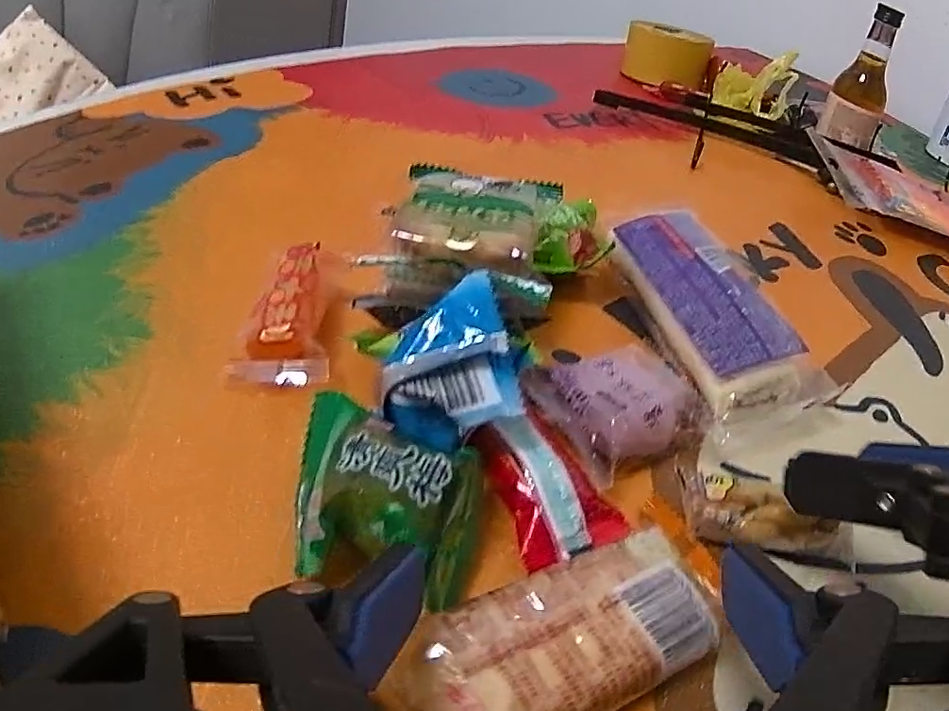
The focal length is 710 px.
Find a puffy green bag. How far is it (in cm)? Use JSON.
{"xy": [385, 504], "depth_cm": 17.0}
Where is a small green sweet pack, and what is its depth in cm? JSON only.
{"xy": [574, 236], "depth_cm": 30.2}
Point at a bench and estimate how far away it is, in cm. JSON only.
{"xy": [140, 401], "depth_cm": 21.4}
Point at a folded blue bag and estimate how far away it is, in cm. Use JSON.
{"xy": [446, 354], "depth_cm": 19.5}
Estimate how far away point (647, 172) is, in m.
0.442
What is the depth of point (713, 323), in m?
0.274
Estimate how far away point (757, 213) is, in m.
0.431
